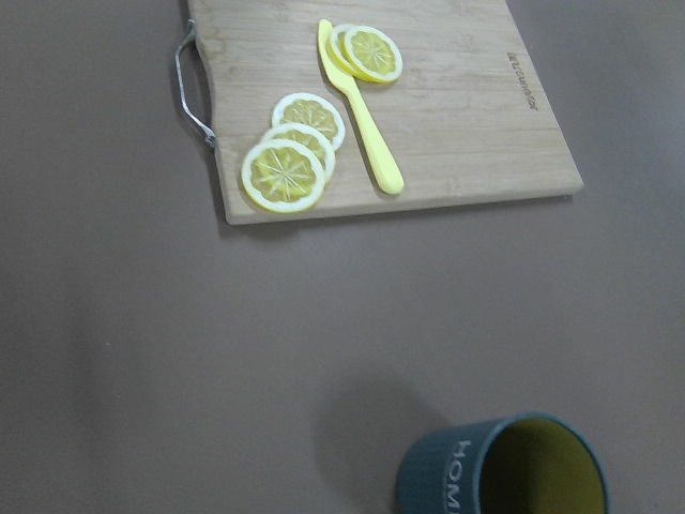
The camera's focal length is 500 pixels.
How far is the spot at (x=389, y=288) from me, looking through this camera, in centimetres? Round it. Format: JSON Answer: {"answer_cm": 37}
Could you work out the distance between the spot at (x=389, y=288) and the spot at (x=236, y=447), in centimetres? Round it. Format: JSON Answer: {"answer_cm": 15}
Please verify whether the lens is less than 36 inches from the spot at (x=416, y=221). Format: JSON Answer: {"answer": true}
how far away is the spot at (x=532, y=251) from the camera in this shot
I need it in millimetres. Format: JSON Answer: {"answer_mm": 433}
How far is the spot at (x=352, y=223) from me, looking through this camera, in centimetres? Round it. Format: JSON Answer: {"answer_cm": 38}
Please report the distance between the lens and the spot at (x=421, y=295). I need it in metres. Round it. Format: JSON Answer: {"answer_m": 0.38}
